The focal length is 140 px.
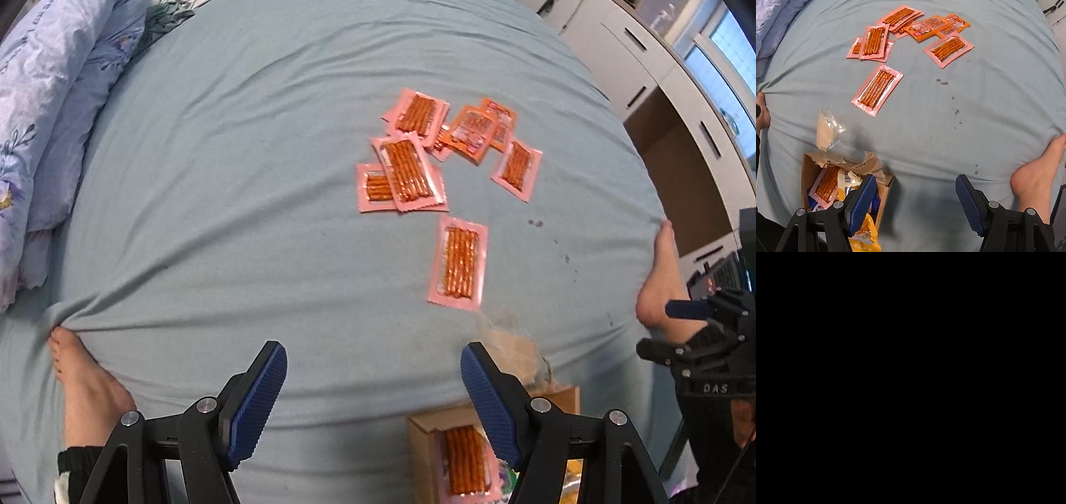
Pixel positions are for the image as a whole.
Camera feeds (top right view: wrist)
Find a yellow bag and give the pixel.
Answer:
[865,239]

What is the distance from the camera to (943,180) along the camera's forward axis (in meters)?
0.242

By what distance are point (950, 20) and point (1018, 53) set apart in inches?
7.35

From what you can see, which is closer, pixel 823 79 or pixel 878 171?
pixel 878 171

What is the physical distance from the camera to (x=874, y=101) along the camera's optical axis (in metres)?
0.280

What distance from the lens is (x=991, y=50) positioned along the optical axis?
0.834ft

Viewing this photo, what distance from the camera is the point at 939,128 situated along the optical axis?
10.03 inches

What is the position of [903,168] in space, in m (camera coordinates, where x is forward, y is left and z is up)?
(0.256, 0.014, -0.078)

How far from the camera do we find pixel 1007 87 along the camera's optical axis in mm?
241

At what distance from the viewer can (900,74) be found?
0.279m

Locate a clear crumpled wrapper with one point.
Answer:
[828,131]

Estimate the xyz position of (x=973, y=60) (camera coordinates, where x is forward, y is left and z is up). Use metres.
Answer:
(0.259, -0.130, 0.142)

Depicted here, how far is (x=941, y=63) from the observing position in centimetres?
26.8

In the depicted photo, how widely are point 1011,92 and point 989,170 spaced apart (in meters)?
0.166

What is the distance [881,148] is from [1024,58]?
39.5cm

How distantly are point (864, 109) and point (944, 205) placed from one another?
24.6 cm

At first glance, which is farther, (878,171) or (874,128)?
(874,128)

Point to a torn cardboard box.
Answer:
[809,179]

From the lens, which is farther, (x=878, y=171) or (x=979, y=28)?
(x=979, y=28)

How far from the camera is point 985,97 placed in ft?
0.810
